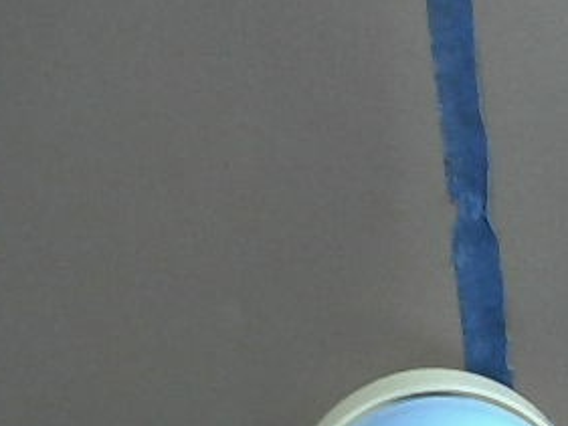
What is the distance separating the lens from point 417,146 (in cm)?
20.4

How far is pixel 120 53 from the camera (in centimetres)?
20.7

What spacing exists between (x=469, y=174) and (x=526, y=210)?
0.048ft

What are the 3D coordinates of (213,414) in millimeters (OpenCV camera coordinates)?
(-15, 43, 209)

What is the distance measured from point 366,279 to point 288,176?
0.028 metres

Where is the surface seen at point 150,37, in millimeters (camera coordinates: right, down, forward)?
(-30, -39, 207)

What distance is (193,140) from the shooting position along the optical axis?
20.7 centimetres

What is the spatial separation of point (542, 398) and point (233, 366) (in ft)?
0.221

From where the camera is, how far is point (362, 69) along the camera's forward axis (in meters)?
0.204

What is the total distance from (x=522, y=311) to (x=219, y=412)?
0.069 m

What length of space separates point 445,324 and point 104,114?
0.088 m

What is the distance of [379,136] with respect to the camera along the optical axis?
204 millimetres

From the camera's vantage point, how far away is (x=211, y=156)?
20.7 centimetres

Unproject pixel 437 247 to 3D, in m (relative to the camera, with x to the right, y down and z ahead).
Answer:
(0.034, 0.007, 0.205)

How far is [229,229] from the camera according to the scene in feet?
0.679

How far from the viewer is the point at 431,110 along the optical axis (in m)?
0.203

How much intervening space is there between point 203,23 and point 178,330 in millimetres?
68

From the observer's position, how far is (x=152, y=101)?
20.7 centimetres
